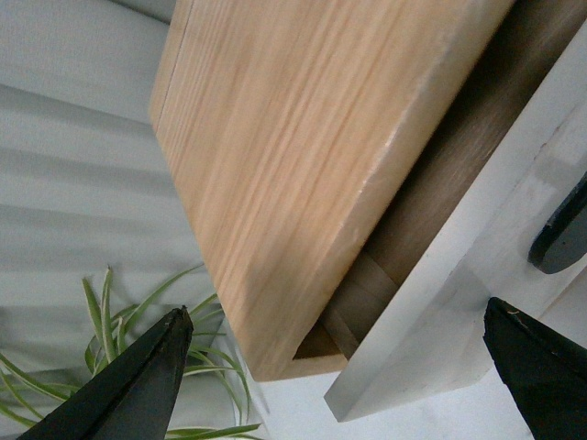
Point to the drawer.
<440, 303>

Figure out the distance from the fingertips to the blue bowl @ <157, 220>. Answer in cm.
no blue bowl in this image

